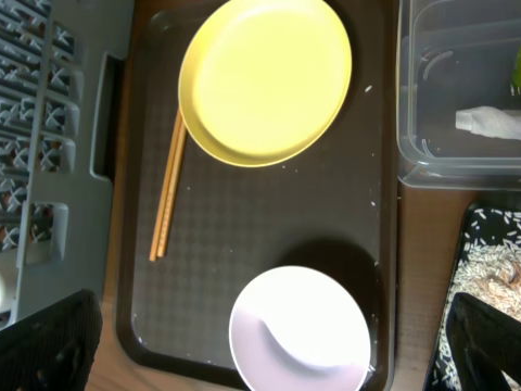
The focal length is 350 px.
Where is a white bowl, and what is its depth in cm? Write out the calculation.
Position in the image: (300, 342)
Opposite edges: (229, 328), (367, 328)
Apparent span = 367 - 229 = 138 px
Real span ≈ 11.7 cm
Depth = focal length * real span / apparent span = 350 * 11.7 / 138 = 29.7 cm
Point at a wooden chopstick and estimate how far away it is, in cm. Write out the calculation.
Position in the image: (165, 212)
Opposite edges: (156, 258), (182, 117)
Apparent span = sqrt((182 - 156)^2 + (258 - 117)^2) = 143 px
Real span ≈ 16.0 cm
Depth = focal length * real span / apparent span = 350 * 16.0 / 143 = 39.2 cm
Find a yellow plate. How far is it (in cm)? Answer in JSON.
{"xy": [266, 71], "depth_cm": 36.5}
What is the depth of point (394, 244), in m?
0.308
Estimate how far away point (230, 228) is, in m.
0.367
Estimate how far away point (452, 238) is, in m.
0.294
